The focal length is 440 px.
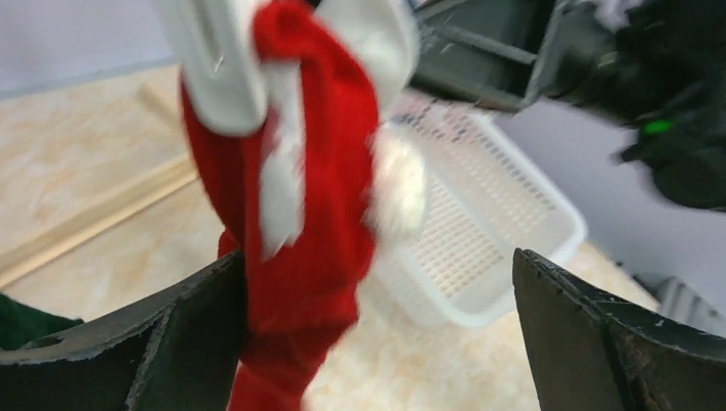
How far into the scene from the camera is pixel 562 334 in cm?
10.4

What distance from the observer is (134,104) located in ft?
1.78

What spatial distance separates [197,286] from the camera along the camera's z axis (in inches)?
4.31

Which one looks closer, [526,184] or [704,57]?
[704,57]

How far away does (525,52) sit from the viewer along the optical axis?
0.714 ft

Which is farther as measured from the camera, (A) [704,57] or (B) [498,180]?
(B) [498,180]

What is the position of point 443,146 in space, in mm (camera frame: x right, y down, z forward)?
(120, -88, 655)

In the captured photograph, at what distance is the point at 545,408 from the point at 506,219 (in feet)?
1.64

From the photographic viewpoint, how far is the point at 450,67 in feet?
0.71

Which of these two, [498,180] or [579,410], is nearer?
[579,410]

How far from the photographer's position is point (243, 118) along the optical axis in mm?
89

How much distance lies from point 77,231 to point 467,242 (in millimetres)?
437

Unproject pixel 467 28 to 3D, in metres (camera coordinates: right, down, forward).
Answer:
(0.052, -0.088, 0.215)

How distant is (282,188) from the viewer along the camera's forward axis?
0.285 ft

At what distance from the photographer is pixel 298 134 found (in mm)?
87

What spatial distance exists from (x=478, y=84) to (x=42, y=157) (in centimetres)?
45.1

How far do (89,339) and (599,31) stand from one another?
0.925 ft
